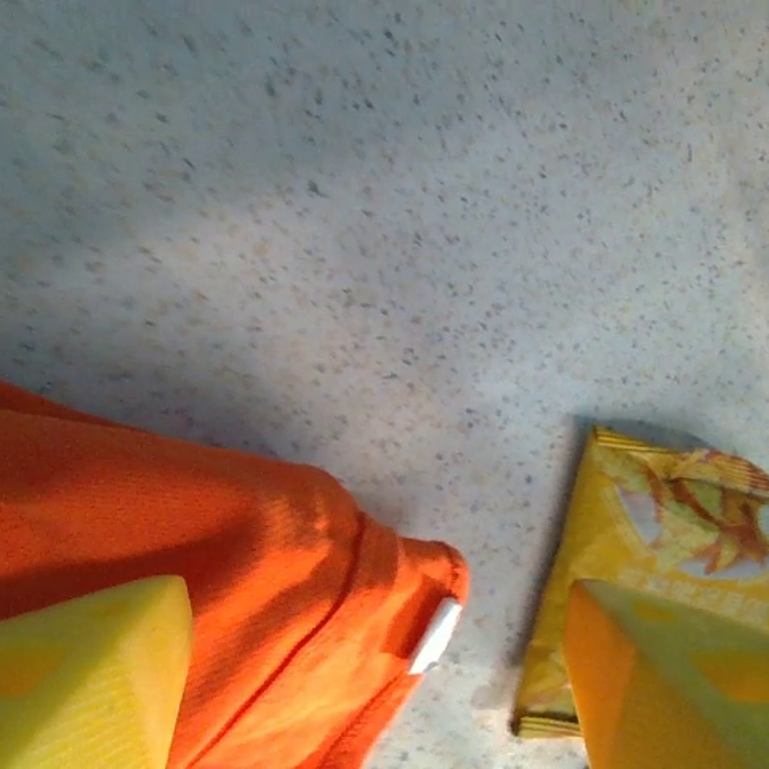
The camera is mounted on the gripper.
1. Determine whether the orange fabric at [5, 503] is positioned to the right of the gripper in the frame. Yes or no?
no
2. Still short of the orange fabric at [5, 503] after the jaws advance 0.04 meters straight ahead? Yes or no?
no
